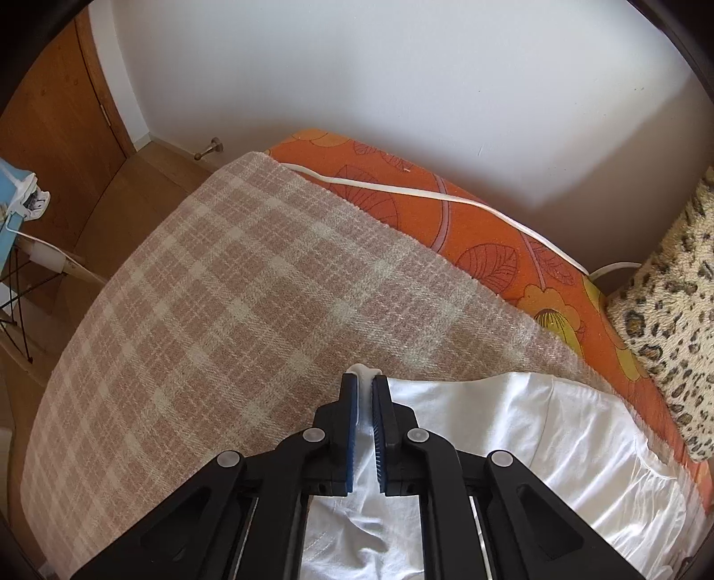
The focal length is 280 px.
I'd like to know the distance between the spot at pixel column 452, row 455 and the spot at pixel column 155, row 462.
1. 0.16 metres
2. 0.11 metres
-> 1.
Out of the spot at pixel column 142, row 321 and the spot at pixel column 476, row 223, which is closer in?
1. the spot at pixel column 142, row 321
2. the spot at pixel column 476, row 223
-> 1.
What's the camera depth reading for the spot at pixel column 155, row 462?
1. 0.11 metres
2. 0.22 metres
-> 1.
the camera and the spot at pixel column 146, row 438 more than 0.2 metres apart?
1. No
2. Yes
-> 1.
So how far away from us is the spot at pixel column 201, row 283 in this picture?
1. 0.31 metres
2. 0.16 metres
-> 2.
